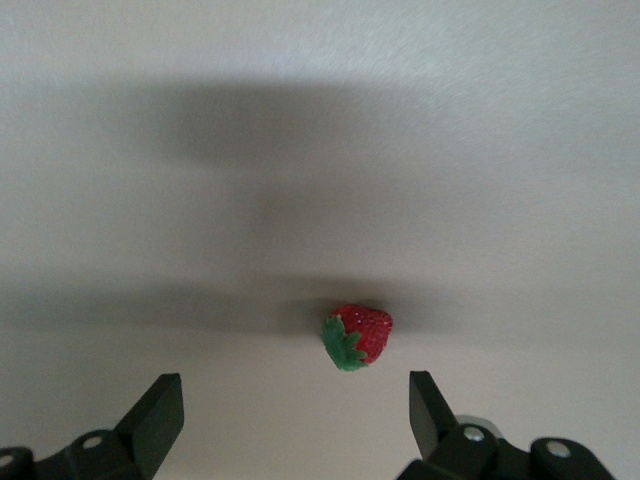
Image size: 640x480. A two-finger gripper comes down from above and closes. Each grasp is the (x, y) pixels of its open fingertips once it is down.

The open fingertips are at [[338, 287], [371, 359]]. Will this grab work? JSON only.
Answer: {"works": true}

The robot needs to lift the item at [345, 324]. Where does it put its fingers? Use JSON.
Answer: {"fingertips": [[320, 269], [380, 376]]}

